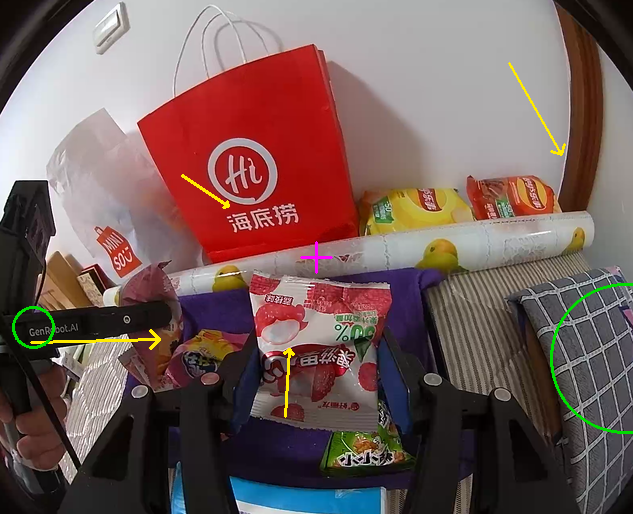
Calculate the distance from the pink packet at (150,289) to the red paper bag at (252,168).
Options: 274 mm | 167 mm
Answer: 167 mm
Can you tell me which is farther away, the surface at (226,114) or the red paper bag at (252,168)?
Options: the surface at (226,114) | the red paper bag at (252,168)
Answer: the red paper bag at (252,168)
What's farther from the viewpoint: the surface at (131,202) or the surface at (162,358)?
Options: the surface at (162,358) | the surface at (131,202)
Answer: the surface at (131,202)
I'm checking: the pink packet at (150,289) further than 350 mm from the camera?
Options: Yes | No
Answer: No
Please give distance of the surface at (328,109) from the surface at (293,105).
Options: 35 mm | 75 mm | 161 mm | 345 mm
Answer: 35 mm
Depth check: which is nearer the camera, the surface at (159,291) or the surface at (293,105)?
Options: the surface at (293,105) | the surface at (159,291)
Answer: the surface at (159,291)
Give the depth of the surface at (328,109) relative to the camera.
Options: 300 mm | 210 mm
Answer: 210 mm
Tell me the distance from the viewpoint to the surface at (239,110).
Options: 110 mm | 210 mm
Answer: 210 mm
